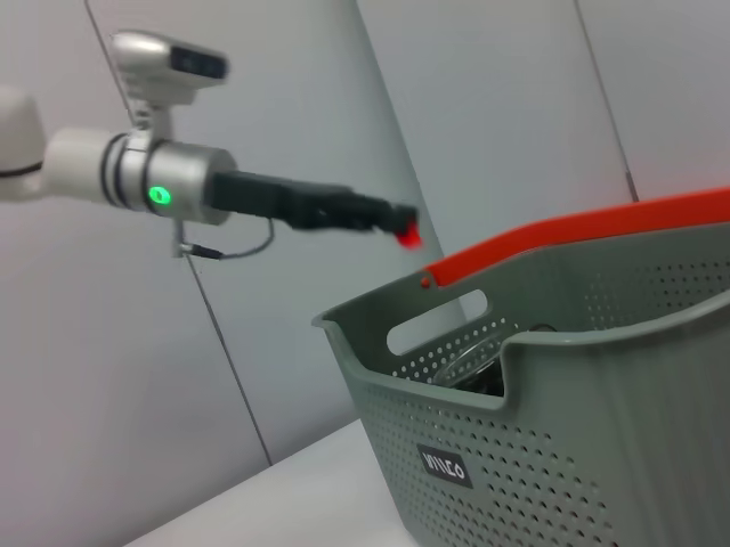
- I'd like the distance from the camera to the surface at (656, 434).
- ~28 cm.
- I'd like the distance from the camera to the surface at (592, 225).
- ~60 cm.
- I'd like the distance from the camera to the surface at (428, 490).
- ~47 cm.
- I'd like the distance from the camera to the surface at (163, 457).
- ~83 cm.
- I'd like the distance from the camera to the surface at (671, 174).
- ~54 cm.
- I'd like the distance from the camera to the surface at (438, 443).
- ~42 cm.
